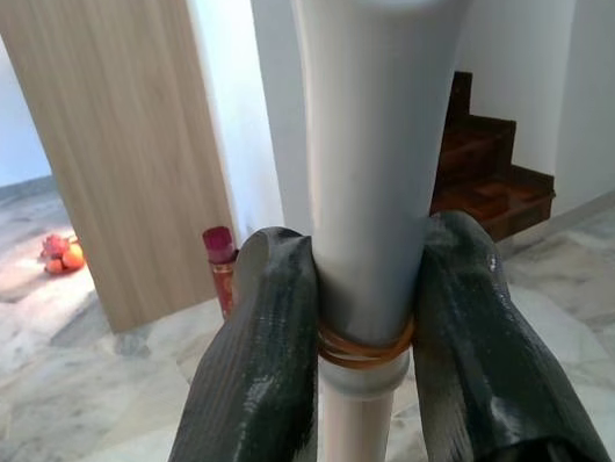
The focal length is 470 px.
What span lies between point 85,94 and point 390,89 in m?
1.279

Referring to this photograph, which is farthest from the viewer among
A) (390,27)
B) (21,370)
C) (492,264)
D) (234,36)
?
(21,370)

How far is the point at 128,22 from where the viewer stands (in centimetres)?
116.2

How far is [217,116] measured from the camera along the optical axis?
127.0cm

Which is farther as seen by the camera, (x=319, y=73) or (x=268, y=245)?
(x=268, y=245)

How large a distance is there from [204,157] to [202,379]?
134.2cm

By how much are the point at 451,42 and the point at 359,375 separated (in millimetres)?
64

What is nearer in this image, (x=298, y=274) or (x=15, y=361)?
(x=298, y=274)

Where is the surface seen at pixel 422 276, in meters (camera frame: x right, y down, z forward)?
(0.021, 0.008, 0.083)

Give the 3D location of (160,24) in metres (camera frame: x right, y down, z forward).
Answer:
(-0.369, -0.520, 1.195)

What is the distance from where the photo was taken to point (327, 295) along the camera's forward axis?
0.085m

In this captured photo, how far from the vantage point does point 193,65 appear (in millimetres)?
1261

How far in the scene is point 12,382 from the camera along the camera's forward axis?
4.171 ft

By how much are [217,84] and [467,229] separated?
1188 millimetres

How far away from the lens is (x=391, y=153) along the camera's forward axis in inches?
2.67

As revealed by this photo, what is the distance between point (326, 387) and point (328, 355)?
0.014 m

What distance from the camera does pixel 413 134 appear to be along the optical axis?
0.067 metres

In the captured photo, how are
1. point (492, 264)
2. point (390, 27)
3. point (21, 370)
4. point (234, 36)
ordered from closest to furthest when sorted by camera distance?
point (390, 27) < point (492, 264) < point (234, 36) < point (21, 370)

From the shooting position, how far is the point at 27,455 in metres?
1.054

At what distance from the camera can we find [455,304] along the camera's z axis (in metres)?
0.069

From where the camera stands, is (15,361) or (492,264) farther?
(15,361)

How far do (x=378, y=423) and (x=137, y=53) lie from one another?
1268mm

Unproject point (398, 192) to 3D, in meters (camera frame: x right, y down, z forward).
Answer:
(0.014, -0.006, 0.072)
